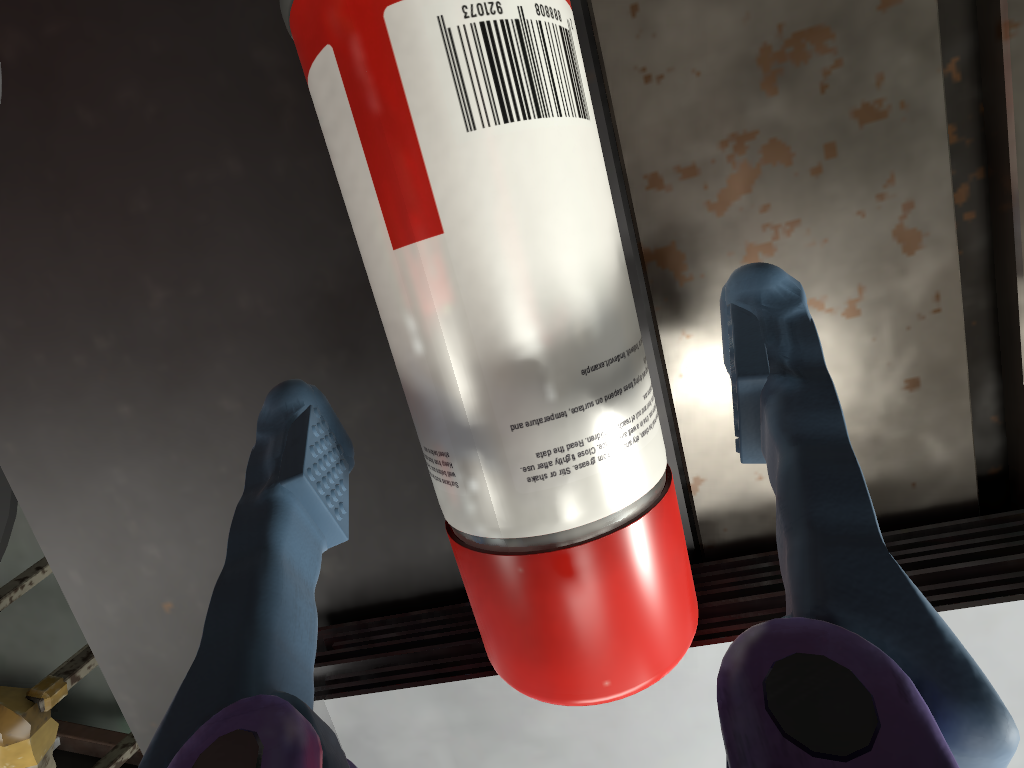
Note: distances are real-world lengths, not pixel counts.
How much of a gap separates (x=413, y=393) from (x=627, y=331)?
0.172 ft

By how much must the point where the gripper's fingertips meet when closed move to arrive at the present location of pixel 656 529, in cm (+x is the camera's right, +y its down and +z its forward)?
(3.3, 3.9, -1.1)

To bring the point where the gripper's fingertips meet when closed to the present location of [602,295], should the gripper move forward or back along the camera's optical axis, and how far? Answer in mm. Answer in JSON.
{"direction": "back", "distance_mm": 23}

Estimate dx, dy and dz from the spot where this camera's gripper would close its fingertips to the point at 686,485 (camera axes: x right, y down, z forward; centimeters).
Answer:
(5.9, 3.9, 4.5)

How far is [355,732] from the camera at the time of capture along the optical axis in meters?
0.170

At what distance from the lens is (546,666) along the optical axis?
126 millimetres

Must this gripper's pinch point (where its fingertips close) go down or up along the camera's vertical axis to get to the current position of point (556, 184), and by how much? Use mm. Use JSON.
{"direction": "up", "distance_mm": 37}

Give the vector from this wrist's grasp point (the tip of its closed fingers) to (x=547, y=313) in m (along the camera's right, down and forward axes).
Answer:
(0.006, -0.011, -0.029)

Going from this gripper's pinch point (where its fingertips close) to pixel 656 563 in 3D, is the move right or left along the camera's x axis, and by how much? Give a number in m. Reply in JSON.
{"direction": "right", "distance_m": 0.033}

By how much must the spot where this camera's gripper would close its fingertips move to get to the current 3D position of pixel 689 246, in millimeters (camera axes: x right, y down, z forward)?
(53, -39, 25)

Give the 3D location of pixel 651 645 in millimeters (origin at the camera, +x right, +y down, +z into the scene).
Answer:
(34, 63, 125)

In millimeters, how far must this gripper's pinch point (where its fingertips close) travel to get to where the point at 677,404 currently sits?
65

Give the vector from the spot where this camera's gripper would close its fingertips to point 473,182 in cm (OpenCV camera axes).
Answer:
(-0.9, -3.6, -3.5)

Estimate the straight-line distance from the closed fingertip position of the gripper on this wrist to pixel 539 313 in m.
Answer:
0.031

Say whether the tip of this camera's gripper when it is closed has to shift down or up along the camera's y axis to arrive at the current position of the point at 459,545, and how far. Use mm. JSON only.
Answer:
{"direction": "down", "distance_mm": 45}

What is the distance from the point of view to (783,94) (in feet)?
0.486

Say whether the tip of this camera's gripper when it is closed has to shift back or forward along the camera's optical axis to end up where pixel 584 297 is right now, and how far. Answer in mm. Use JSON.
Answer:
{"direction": "back", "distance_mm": 26}

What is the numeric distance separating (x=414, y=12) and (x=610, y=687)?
15.0 centimetres

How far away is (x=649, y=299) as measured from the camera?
0.166m
